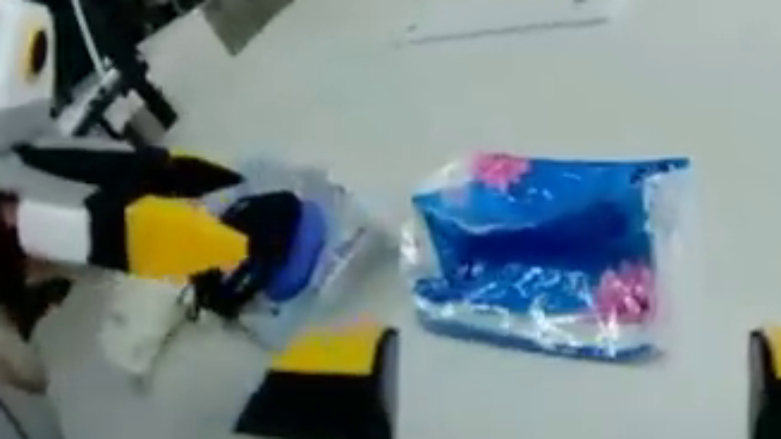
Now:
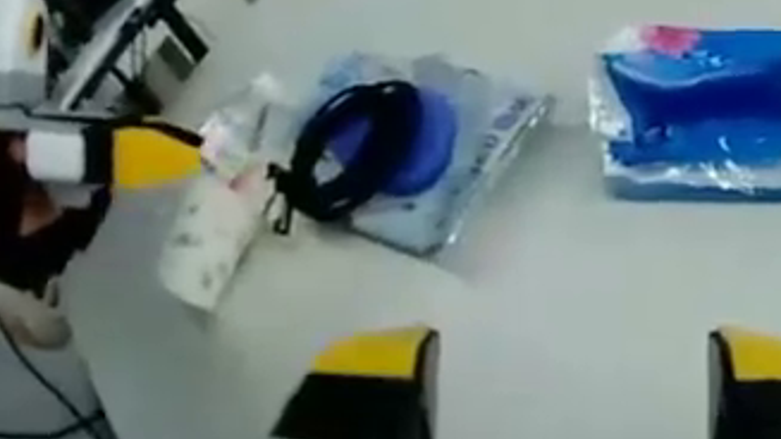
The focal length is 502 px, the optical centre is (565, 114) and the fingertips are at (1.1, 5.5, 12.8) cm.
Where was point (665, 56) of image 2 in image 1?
[490, 189]
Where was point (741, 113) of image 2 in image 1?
[541, 258]
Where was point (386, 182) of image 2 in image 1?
[266, 285]
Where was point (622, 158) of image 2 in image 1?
[430, 294]
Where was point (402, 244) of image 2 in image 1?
[268, 345]
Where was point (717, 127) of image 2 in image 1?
[518, 270]
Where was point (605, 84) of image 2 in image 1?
[419, 223]
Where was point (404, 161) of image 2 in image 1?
[280, 268]
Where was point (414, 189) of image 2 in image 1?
[282, 296]
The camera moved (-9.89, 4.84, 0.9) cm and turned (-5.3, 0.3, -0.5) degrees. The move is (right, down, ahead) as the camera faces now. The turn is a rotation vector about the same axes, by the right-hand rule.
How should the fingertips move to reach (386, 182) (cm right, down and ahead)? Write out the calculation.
In image 1: (266, 285)
Lens distortion: too large to triangulate
Depth ≈ 27.5 cm
Right of the camera ≈ -10.4 cm
Down from the camera ≈ 3.9 cm
From the fingertips = (right, down, depth) - fingertips = (-10.4, 3.9, 27.5) - (1.1, 5.5, 12.8) = (-11.5, -1.6, 14.7) cm
Between the fingers? no
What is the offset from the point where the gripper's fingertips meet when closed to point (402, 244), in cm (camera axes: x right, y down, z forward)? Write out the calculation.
In image 1: (268, 345)
Lens distortion: too large to triangulate
Depth ≈ 25.0 cm
Right of the camera ≈ -8.7 cm
Down from the camera ≈ 6.9 cm
From the fingertips = (right, down, depth) - fingertips = (-8.7, 6.9, 25.0) - (1.1, 5.5, 12.8) = (-9.8, 1.4, 12.2) cm
Between the fingers? no
